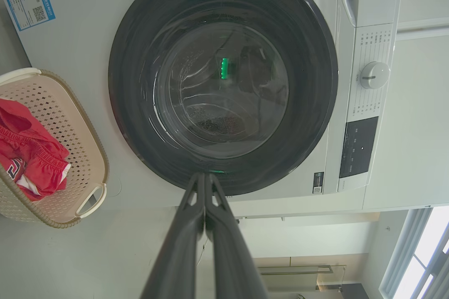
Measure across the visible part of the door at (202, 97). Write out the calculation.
True size ≈ 46.6 cm
Edges: (110, 97), (335, 97)
Size in the image = 335 − 110 = 225 px
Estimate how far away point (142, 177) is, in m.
0.550
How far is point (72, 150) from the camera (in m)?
0.476
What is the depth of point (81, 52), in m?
0.428
